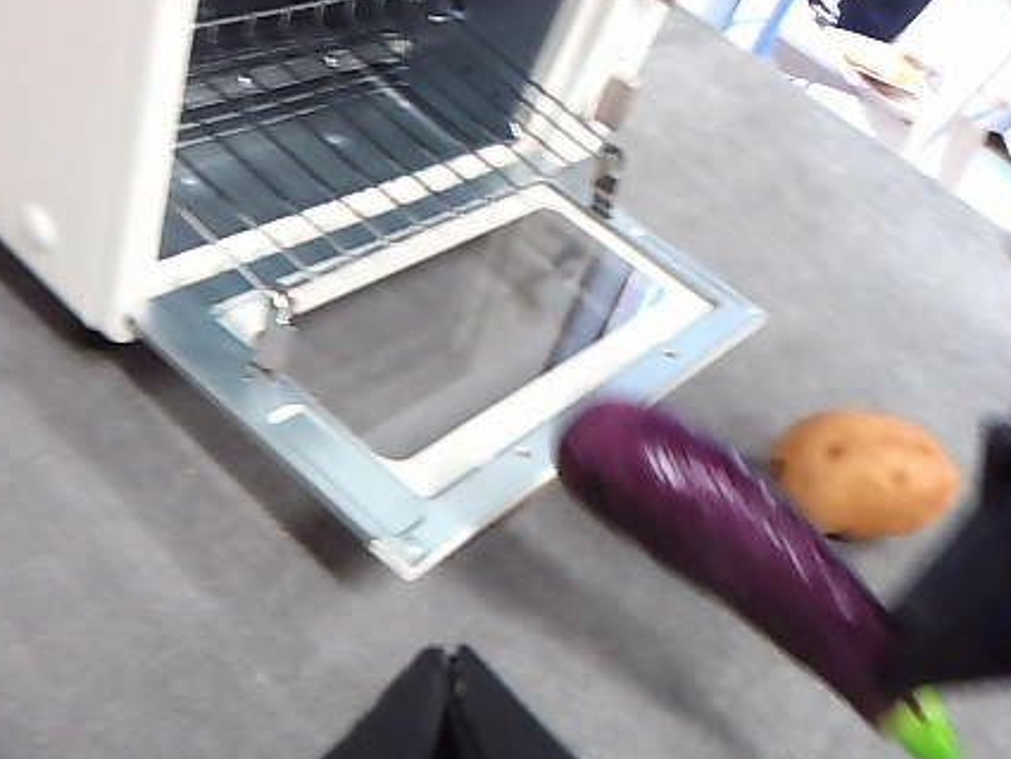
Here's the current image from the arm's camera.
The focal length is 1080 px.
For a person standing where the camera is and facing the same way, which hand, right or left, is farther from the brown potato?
left
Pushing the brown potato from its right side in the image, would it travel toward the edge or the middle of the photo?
the middle
